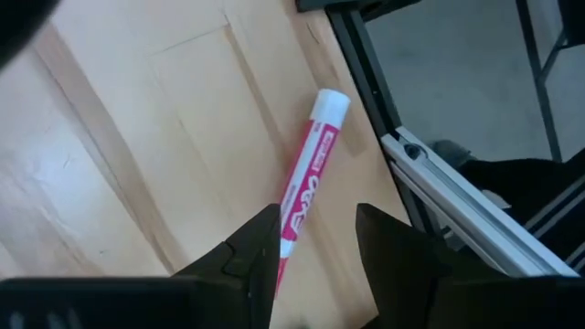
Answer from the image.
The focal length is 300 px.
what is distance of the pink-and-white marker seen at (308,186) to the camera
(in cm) 15.5
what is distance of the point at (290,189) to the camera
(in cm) 15.4
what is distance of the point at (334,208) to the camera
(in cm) 17.8
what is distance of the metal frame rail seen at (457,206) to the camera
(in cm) 15.9
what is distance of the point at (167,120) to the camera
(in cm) 14.3
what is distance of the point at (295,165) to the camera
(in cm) 15.5
